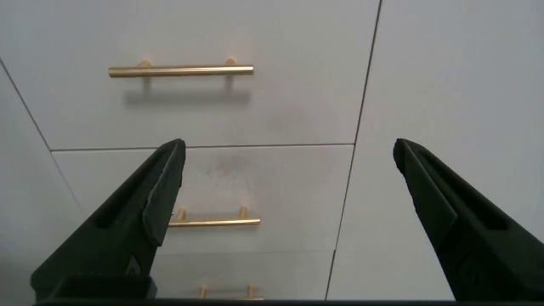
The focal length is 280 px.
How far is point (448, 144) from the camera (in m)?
0.388
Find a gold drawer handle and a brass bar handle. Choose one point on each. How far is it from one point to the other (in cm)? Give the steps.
Gold drawer handle: pixel (144, 70), depth: about 28.6 cm
Brass bar handle: pixel (202, 290), depth: about 58.5 cm
Offset across the image: about 37.6 cm
Depth offset = 58.5 - 28.6 = 29.9 cm
Straight-line distance = sqrt(offset across the image^2 + depth offset^2) = sqrt(37.6^2 + 29.9^2) = 48.0 cm
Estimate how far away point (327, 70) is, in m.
0.314
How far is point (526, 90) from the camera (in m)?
0.345
